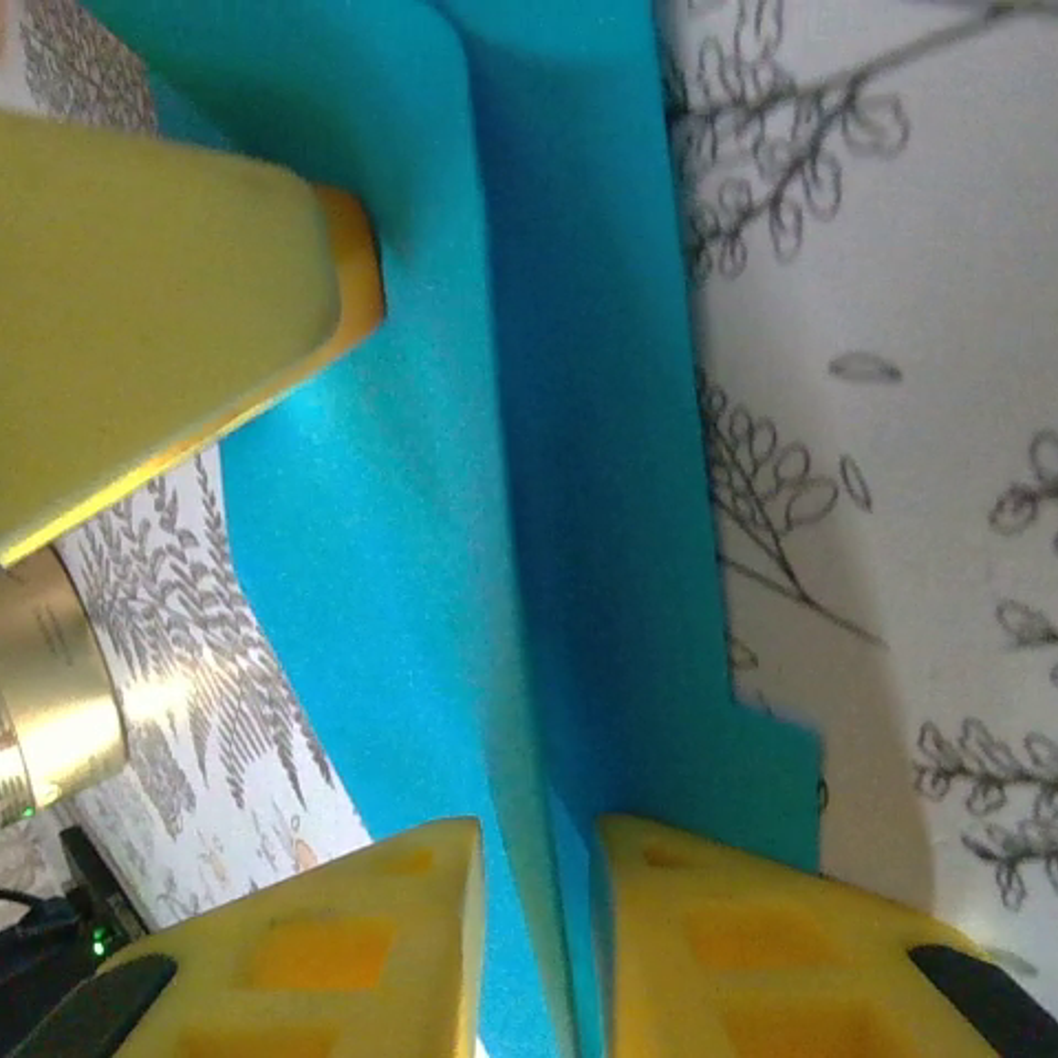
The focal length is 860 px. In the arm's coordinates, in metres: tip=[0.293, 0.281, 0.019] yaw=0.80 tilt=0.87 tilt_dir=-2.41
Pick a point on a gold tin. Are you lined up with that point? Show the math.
Gold tin: pixel (7, 649)
Where the gripper would land if lowered vertically: (541, 854)
Gap right in the picture ≈ -0.218 m
Gap up in the picture ≈ -0.060 m (measured parallel to the ground, though from here the point appears above the landing spot)
Picture right, in the arm's axes = (cos(yaw), sin(yaw)) = (cos(0.80), sin(0.80)) = (0.697, 0.717)
Picture up, in the arm's axes = (-sin(yaw), cos(yaw)) = (-0.717, 0.697)
Move = gap right × picture right + gap up × picture up = -0.218 × (0.697, 0.717) + (-0.060) × (-0.717, 0.697) = (-0.109, -0.198) m
Goal = tip + move = (0.293, 0.281) + (-0.109, -0.198) = (0.184, 0.083) m
Distance to move = √((-0.109)² + (-0.198)²) = 0.226 m
Lined up (within 0.02 m)? 0.226 ≥ 0.02, so no
